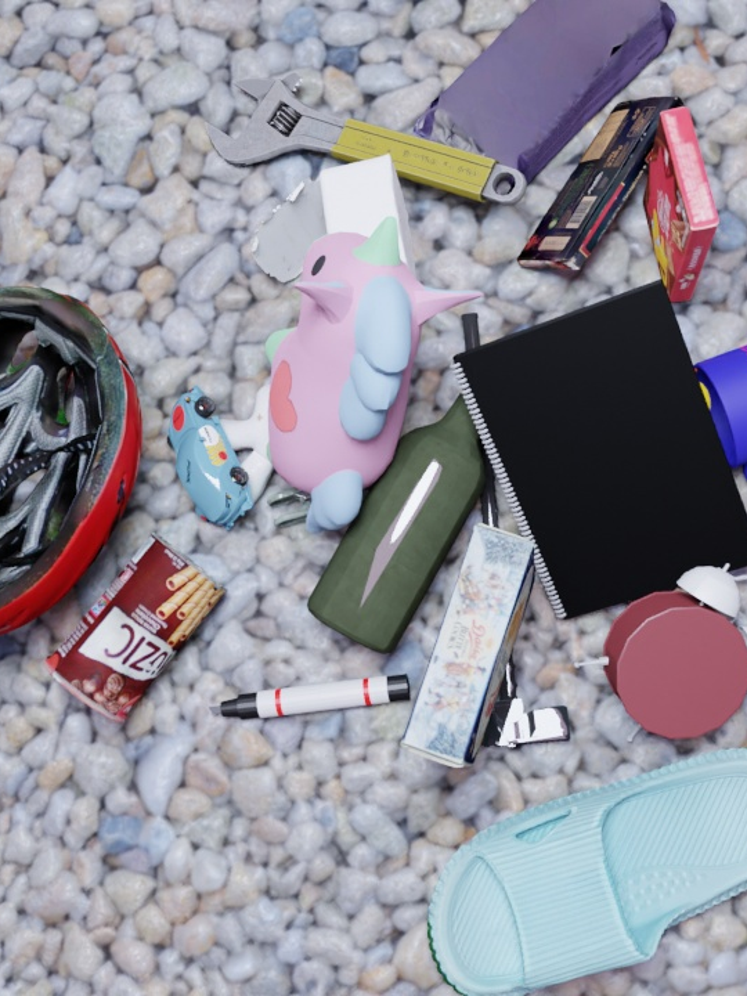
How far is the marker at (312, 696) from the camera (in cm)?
91.2
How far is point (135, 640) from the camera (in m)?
0.873
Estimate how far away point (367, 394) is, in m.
0.778
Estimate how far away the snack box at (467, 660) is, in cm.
83.0
